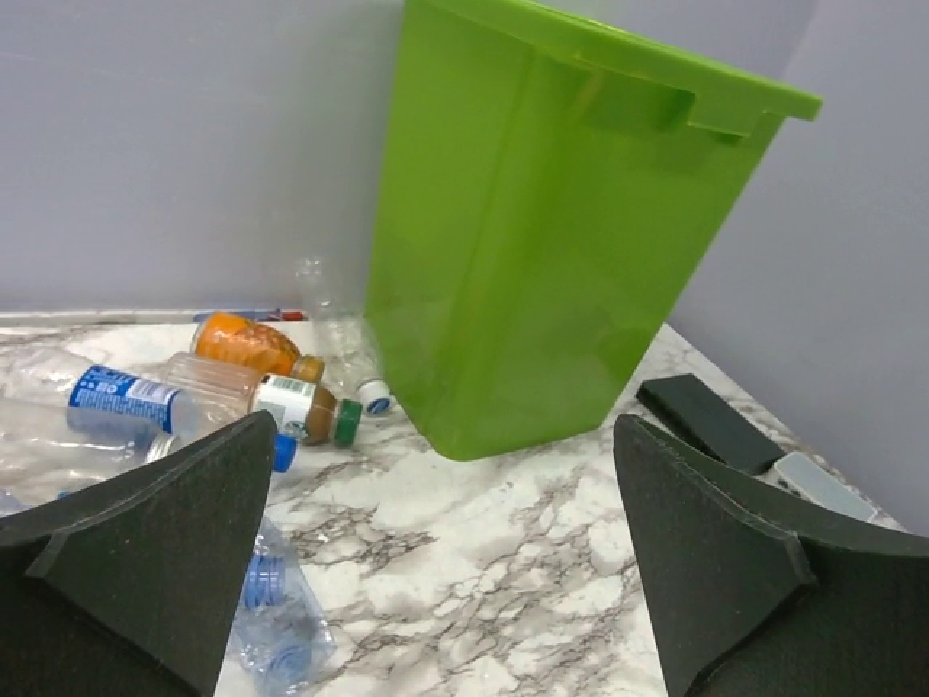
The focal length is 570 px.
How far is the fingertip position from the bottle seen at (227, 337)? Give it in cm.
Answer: 43.1
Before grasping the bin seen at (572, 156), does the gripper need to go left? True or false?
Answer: False.
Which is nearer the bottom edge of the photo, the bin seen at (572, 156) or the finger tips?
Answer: The finger tips.
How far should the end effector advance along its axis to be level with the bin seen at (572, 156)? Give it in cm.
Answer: 26.4
